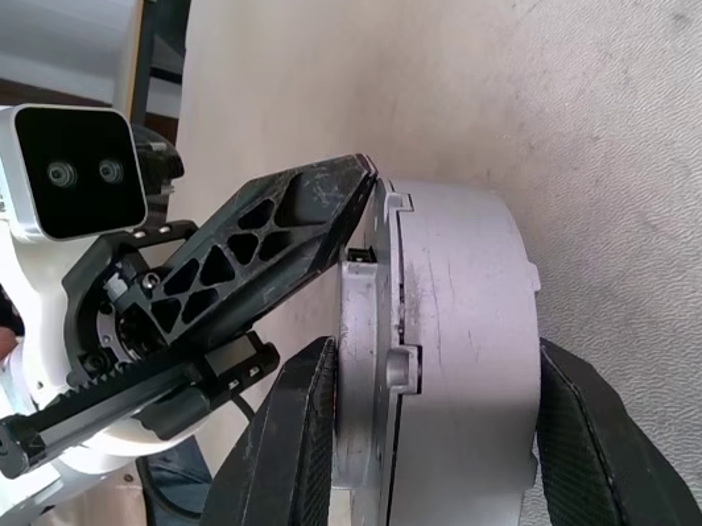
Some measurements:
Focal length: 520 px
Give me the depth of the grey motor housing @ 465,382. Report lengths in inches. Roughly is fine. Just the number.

3

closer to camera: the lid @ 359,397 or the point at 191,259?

lid @ 359,397

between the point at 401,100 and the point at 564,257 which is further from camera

point at 401,100

